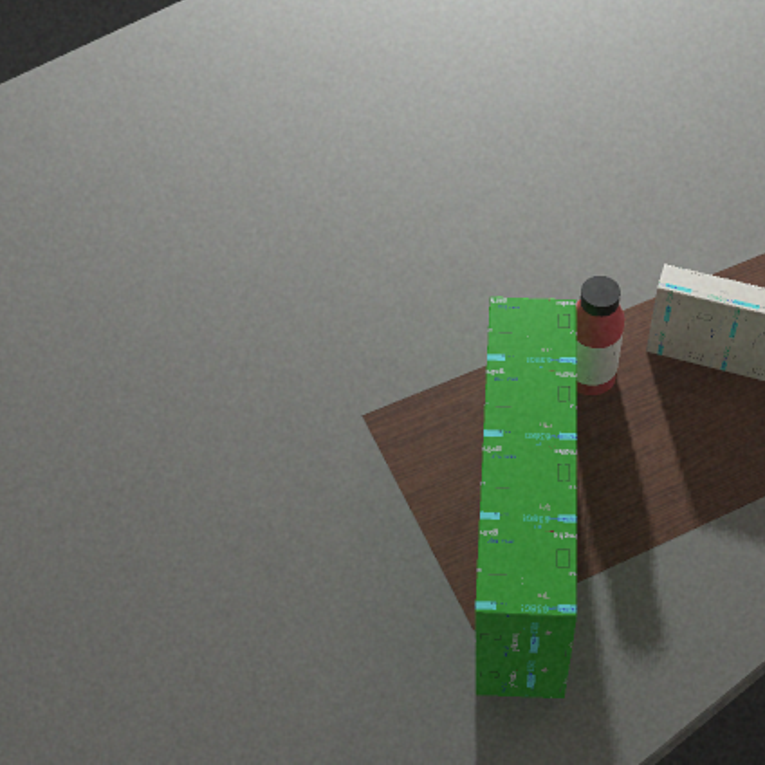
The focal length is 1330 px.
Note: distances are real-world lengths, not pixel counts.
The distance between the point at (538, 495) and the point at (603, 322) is 7.5in.
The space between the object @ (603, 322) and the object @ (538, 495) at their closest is 0.6in.
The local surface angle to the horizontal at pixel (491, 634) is 90°.
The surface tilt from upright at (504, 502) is 90°.
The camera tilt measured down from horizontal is 56°.
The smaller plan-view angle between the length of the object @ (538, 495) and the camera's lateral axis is 85°.
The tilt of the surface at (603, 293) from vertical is 90°.
